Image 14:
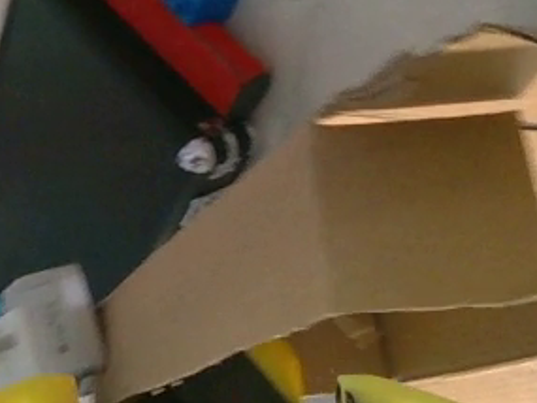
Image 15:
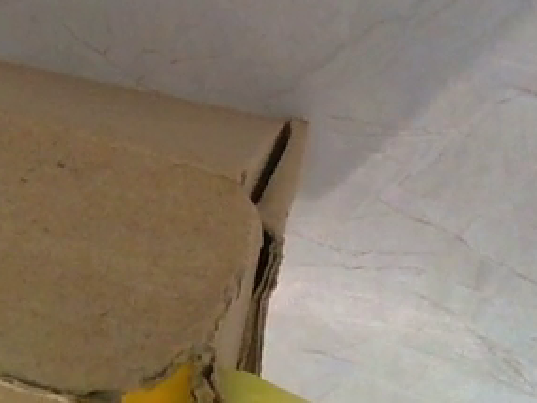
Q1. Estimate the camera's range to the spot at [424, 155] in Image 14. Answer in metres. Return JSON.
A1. {"answer_m": 0.143}

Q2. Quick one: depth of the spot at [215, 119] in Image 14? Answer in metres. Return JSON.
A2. {"answer_m": 0.443}

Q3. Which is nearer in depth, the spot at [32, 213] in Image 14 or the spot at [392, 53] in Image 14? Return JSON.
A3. {"answer": "spot at [392, 53] in Image 14"}

